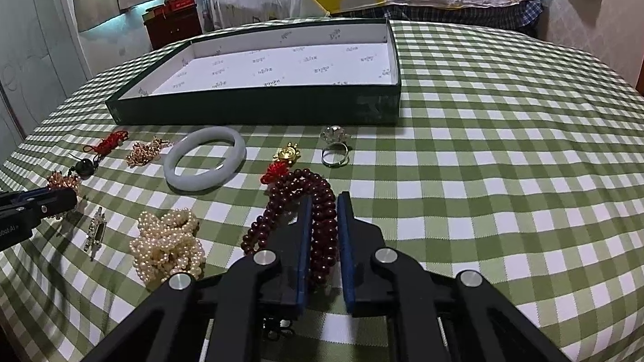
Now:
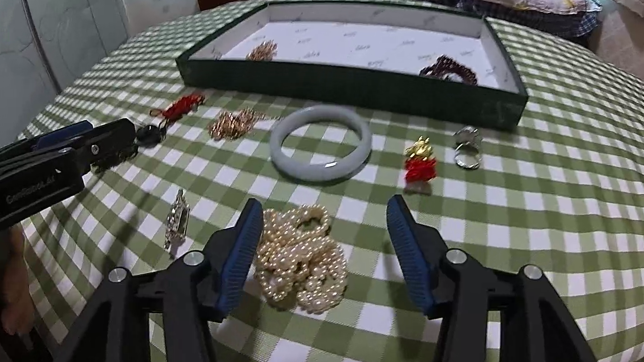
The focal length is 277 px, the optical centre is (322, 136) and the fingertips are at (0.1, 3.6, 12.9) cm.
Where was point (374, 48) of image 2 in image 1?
[275, 69]
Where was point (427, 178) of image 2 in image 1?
[280, 178]
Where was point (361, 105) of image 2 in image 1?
[249, 122]
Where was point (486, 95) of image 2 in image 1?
[358, 92]
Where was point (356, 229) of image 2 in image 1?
[218, 228]
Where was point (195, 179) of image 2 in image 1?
[112, 199]
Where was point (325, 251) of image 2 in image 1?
[185, 244]
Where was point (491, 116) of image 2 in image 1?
[367, 113]
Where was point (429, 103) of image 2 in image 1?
[302, 111]
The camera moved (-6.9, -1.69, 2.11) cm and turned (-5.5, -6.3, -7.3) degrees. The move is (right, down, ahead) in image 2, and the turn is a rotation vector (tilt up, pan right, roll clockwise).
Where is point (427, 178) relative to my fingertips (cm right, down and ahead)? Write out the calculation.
Same point in image 1: (280, 178)
Lens distortion: small
With the camera's turn undone = (280, 178) rotated by (5.5, 6.3, 7.3) degrees = (308, 147)
Disparity in x = 308 − 427 = -119 px
Pixels from centre = 308 − 322 = -14 px
Depth = (focal length × move right − pixels from centre × move ahead) / disparity = (277 × (-6.9) − (-14) × 2.11) / (-119) = (-1911.3 − (-29.54)) / (-119) = -1881.76 / (-119) = 15.8 cm
Right of the camera ≈ 6.4 cm
Down from the camera ≈ 2.5 cm
From the fingertips = (right, down, depth) − fingertips = (6.4, 2.5, 15.8) − (0.1, 3.6, 12.9) = (6.3, -1.1, 2.9) cm
Between the fingers? no
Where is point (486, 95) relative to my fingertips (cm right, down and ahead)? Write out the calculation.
Same point in image 1: (358, 92)
Lens distortion: too large to triangulate
Depth ≈ 17.4 cm
Right of the camera ≈ 11.9 cm
Down from the camera ≈ -3.0 cm
From the fingertips = (right, down, depth) − fingertips = (11.9, -3.0, 17.4) − (0.1, 3.6, 12.9) = (11.8, -6.6, 4.5) cm
Between the fingers? no
